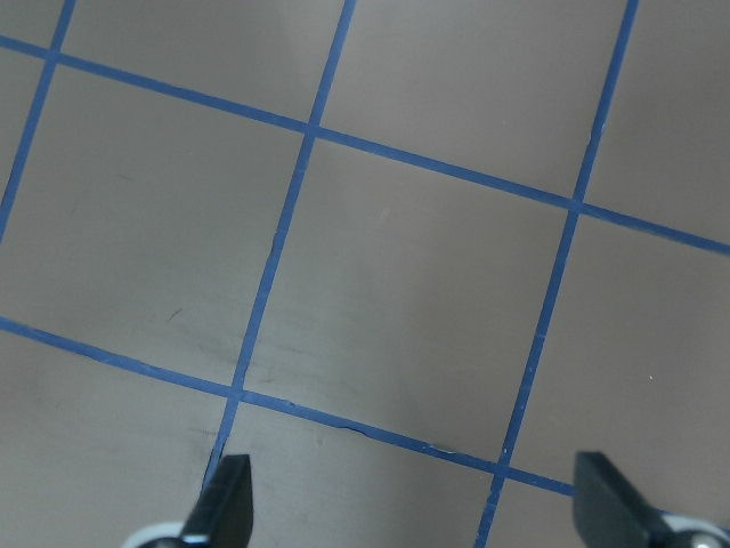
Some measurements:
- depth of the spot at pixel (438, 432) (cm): 46.0
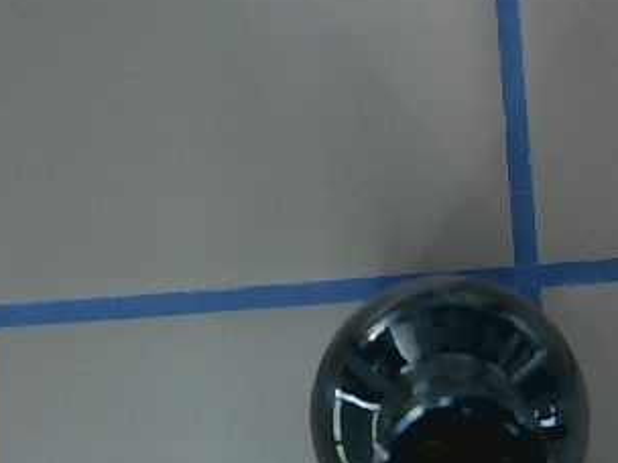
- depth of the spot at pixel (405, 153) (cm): 39.8
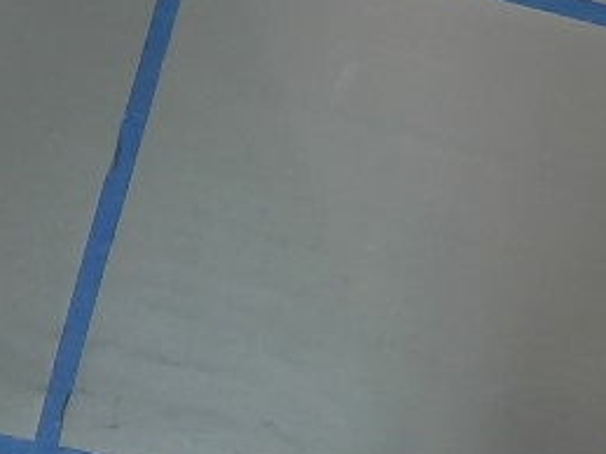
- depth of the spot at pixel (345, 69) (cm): 46.8
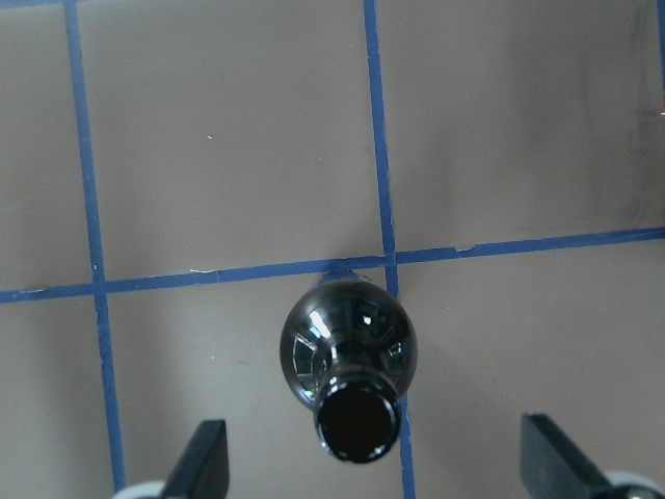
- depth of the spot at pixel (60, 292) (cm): 39.8
